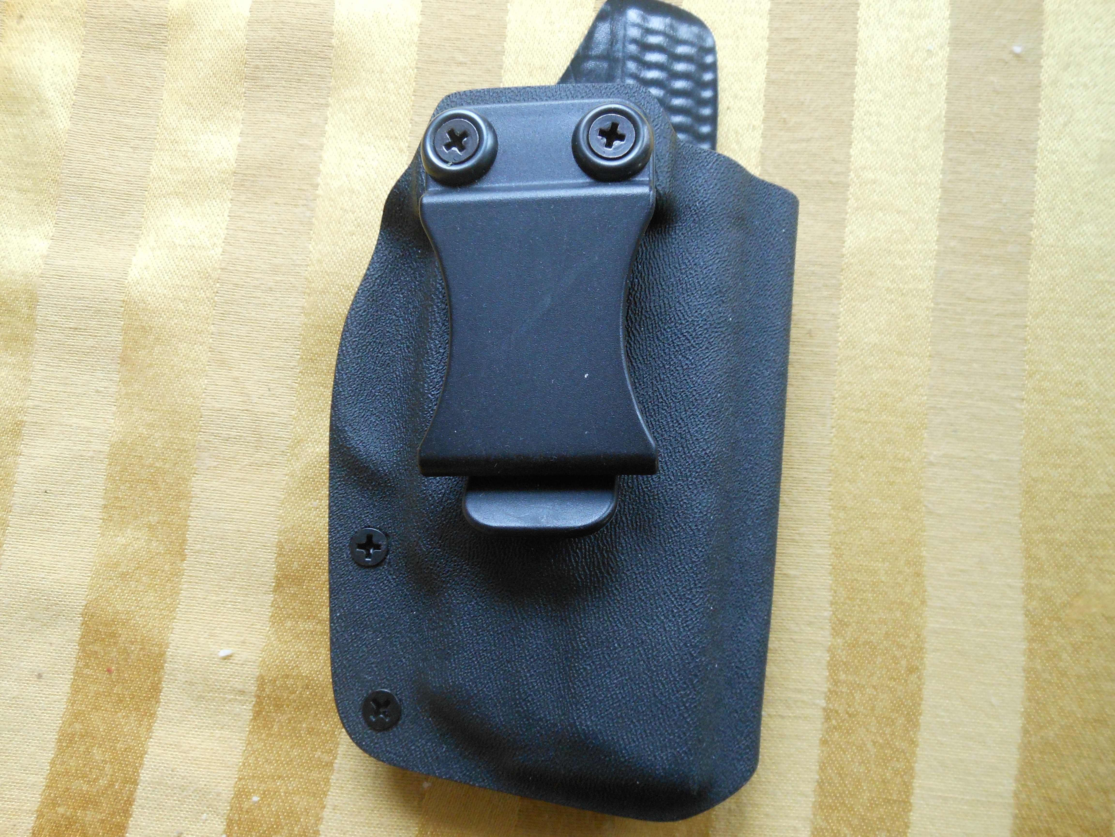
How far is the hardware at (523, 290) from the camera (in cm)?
13.8
